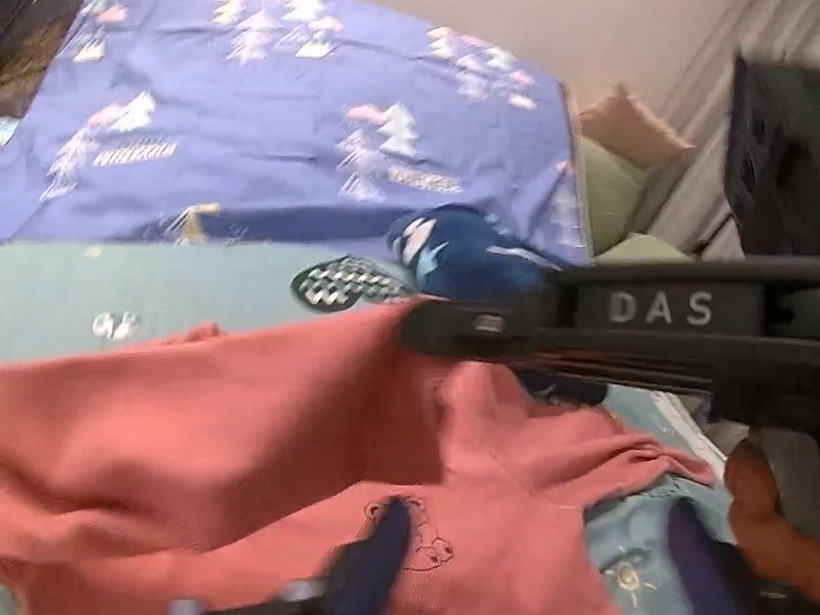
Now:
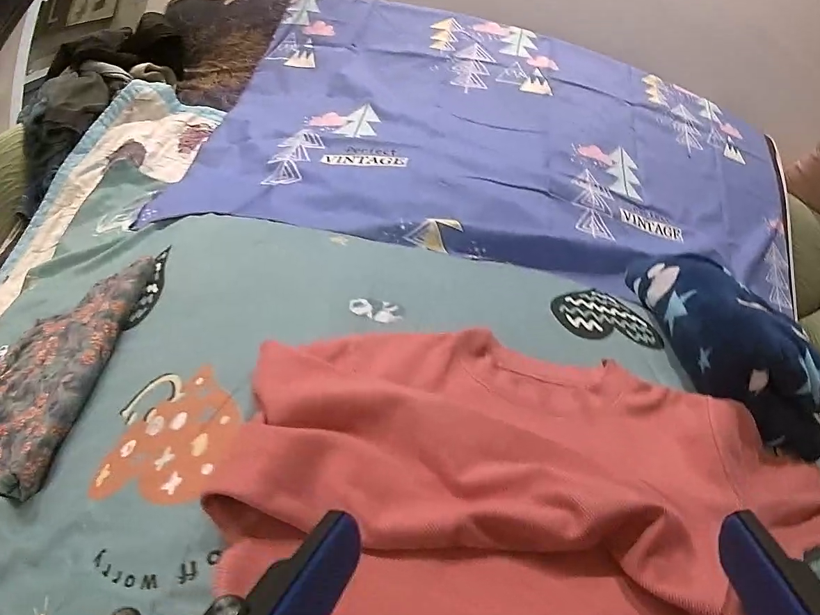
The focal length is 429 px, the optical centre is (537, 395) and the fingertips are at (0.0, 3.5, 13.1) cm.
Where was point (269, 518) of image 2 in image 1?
[48, 568]
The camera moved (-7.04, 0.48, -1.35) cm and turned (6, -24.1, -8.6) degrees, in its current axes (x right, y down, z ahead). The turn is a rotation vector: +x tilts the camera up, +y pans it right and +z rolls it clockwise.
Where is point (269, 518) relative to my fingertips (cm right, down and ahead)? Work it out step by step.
Match in image 1: (48, 568)
Lens distortion: too large to triangulate
Estimated depth ≈ 18.2 cm
Right of the camera ≈ -13.7 cm
Down from the camera ≈ 6.3 cm
From the fingertips = (right, down, depth) - fingertips = (-13.7, 6.3, 18.2) - (0.0, 3.5, 13.1) = (-13.7, 2.8, 5.1) cm
Between the fingers? no
